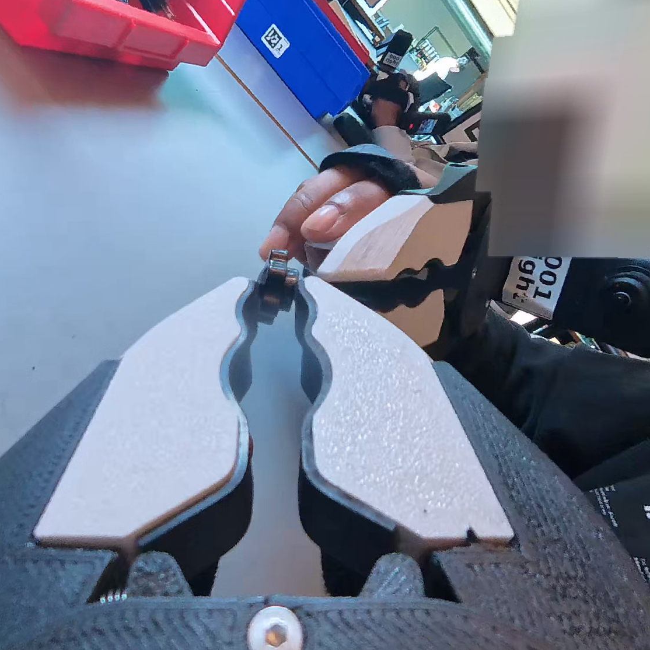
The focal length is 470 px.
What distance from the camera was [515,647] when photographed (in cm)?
5.3

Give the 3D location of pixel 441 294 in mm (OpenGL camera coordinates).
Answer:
(49, 14, -213)

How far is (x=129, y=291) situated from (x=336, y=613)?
217mm

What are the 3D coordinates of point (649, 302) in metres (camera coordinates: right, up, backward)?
(0.133, 0.010, -0.213)

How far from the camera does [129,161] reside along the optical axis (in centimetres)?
29.9

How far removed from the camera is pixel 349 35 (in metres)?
1.272

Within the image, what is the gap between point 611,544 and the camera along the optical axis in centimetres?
6.9

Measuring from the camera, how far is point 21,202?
0.209 meters

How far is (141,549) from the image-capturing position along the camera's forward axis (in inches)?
2.40

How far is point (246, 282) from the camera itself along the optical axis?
12.0 cm

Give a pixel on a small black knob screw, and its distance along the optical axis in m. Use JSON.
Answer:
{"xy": [278, 290], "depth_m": 0.134}

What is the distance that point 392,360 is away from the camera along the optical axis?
0.098 metres

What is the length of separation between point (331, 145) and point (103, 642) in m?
0.821
